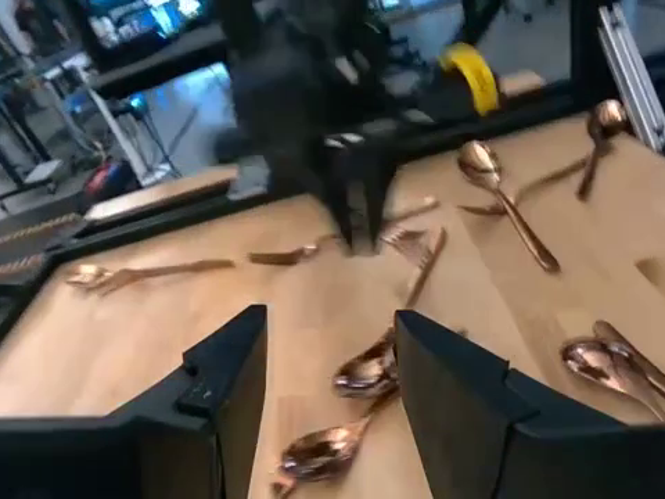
Q1. Question for the scene: gripper goes 10 cm ahead in its facing direction — is the copper spoon located at <590, 359> still beyond it?
A1. Yes

Q2. Which horizontal and vertical shift centers the end effector on the copper spoon located at <590, 359>? A rough figure will do. Tell me briefly.
A2. Move 17 cm right and 10 cm down to align with the copper spoon located at <590, 359>.

Q3. Looking down from my wrist, is the long copper handle located at <535, 244> off to my left?
A3. No

Q4. What is the projected distance from the fingertips to the long copper handle located at <535, 244> along the approach direction? A rough figure will do. Tell me briefly.
A4. 25 cm forward.

